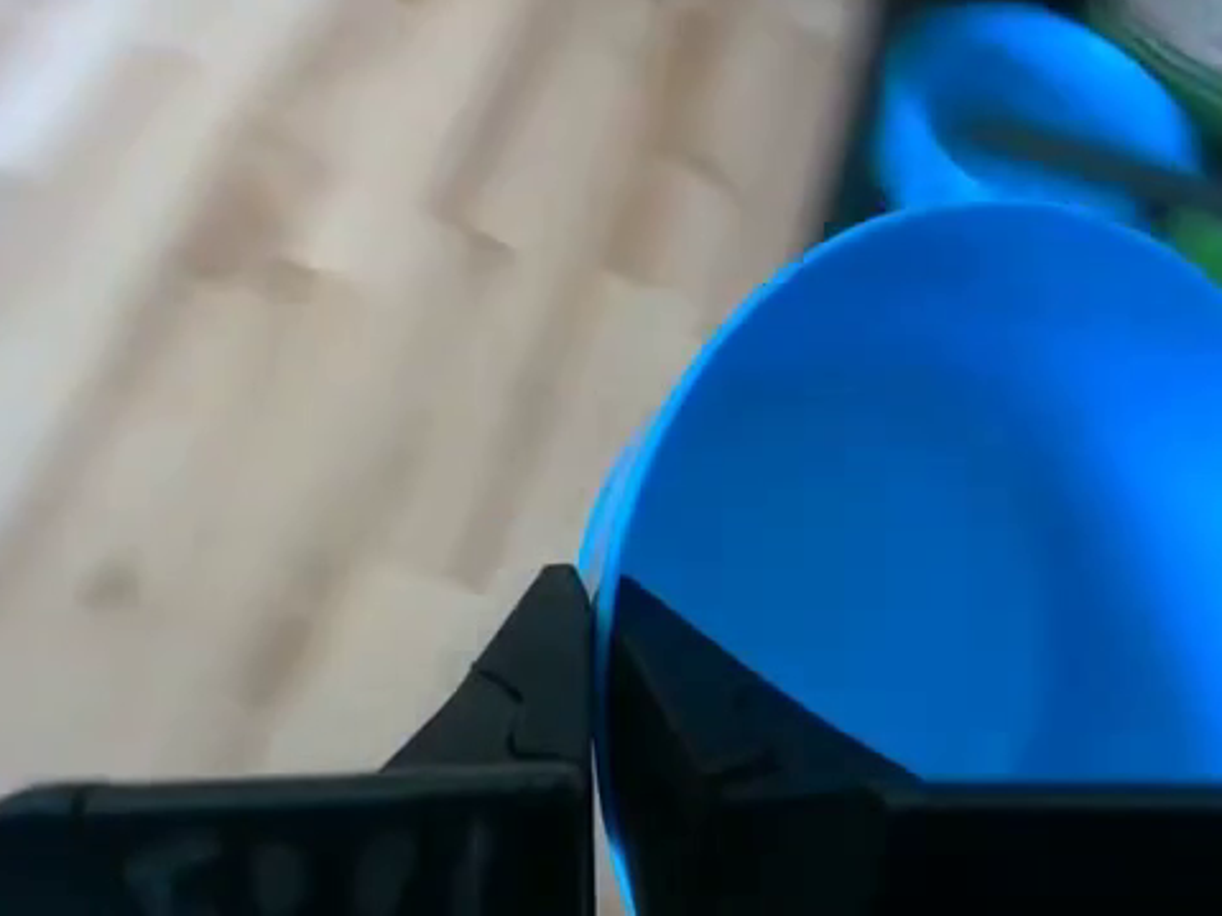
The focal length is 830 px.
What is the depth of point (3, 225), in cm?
35.9
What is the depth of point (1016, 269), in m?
0.127
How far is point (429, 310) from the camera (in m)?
0.354
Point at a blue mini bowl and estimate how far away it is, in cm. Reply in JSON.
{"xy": [991, 59], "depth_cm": 38.7}
